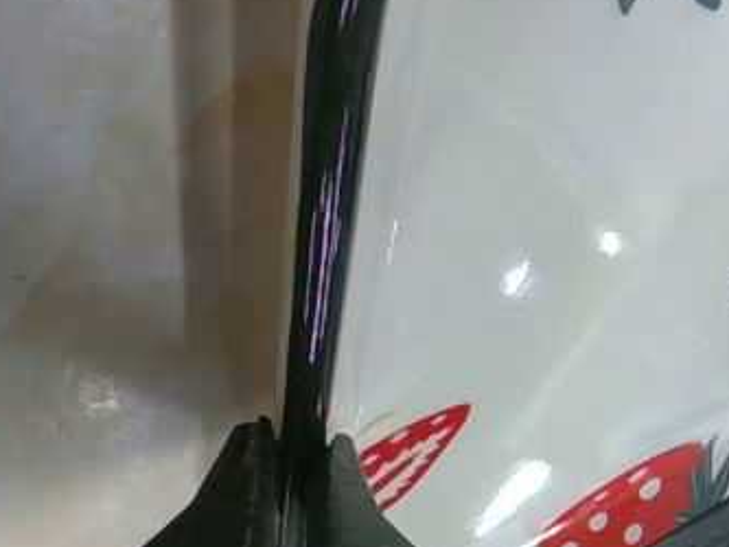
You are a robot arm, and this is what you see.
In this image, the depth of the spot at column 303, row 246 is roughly 5 inches.
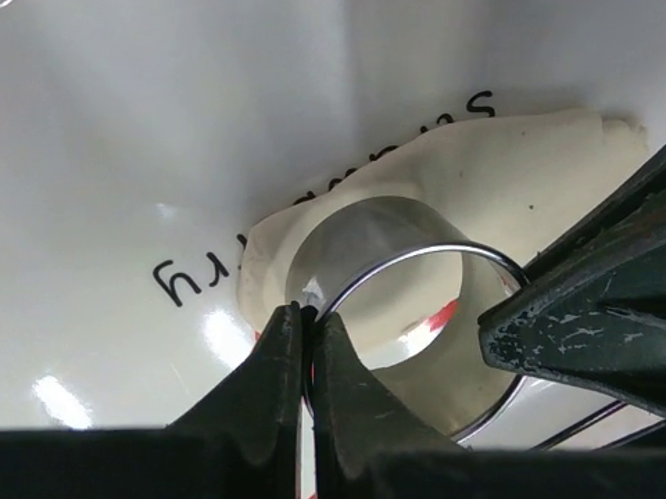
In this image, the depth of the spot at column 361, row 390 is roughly 4 inches.
